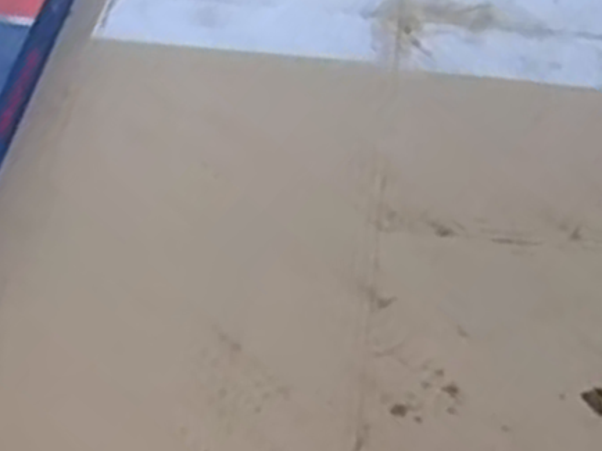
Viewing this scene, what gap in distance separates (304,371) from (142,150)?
1.785 ft

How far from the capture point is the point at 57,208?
1921 millimetres

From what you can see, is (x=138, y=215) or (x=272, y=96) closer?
(x=138, y=215)

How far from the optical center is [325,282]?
72.33 inches

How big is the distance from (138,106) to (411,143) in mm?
517

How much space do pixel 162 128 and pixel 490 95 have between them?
0.632 metres

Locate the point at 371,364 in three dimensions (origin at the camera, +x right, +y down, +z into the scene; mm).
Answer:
(110, 218, 1729)

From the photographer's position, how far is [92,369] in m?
1.724

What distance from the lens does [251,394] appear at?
1701 mm

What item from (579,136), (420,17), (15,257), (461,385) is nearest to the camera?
(461,385)

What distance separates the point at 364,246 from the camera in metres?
1.876

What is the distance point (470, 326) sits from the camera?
1.768 metres

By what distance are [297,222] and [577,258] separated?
48.2cm

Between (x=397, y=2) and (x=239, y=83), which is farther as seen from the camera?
(x=397, y=2)

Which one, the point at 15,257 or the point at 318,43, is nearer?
the point at 15,257

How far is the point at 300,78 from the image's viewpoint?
7.097 ft

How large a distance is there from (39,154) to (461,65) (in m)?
0.875

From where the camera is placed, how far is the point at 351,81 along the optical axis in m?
2.144

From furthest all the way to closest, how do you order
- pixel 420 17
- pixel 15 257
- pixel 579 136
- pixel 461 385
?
pixel 420 17 → pixel 579 136 → pixel 15 257 → pixel 461 385

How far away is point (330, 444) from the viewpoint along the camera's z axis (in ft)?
5.376

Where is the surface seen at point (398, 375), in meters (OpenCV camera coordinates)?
(0.152, 0.233, 1.708)

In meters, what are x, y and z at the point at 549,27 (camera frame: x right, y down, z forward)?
(0.518, -0.411, 2.314)

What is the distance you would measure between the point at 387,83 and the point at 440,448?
79.1 cm
